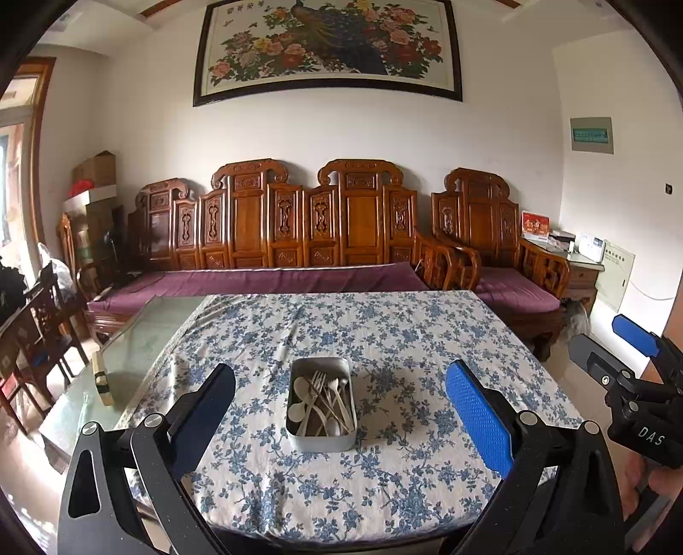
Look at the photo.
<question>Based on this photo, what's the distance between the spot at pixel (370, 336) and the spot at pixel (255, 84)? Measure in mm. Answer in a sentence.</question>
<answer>The distance of the spot at pixel (370, 336) from the spot at pixel (255, 84) is about 1649 mm.</answer>
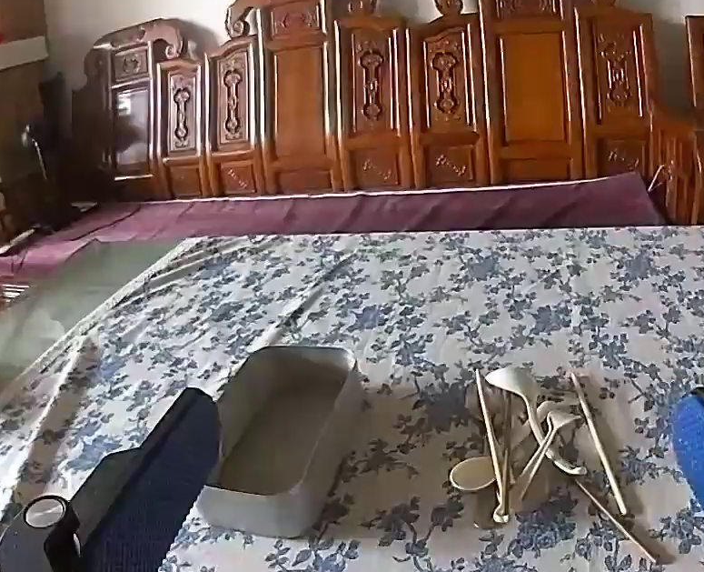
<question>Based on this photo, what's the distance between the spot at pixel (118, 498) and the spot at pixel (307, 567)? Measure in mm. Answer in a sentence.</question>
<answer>The distance of the spot at pixel (118, 498) from the spot at pixel (307, 567) is about 368 mm.</answer>
